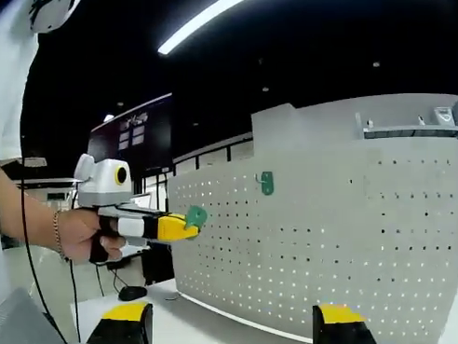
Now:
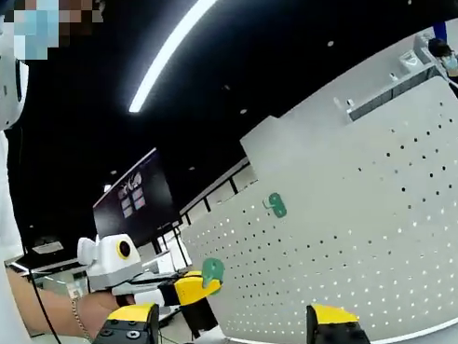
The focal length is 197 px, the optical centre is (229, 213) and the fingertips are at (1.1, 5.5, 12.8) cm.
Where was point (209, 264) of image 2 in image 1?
[194, 212]
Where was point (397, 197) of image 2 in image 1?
[375, 218]
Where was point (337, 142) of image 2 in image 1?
[342, 150]
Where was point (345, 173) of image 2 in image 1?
[338, 180]
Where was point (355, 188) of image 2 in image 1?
[342, 196]
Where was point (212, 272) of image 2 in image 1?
[195, 219]
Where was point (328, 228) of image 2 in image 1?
[305, 220]
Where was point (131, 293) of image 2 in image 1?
[116, 216]
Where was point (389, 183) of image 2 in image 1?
[373, 204]
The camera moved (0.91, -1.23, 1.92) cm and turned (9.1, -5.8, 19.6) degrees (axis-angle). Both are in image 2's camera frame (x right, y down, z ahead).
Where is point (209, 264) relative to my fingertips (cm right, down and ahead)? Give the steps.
In image 1: (194, 212)
Lens distortion: too large to triangulate
Depth ~ 21.5 cm
Right of the camera ~ -2.3 cm
Down from the camera ~ 5.7 cm
Offset = (right, down, depth) - fingertips = (-2.3, 5.7, 21.5) - (1.1, 5.5, 12.8) = (-3.4, 0.2, 8.7) cm
If I closed now, would that point be between the fingertips? no
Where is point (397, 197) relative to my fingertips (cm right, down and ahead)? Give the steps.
In image 1: (375, 218)
Lens distortion: too large to triangulate
Depth ~ 19.9 cm
Right of the camera ~ 23.1 cm
Down from the camera ~ -2.3 cm
Offset = (right, down, depth) - fingertips = (23.1, -2.3, 19.9) - (1.1, 5.5, 12.8) = (22.0, -7.8, 7.1) cm
If I closed now, would that point be between the fingertips? no
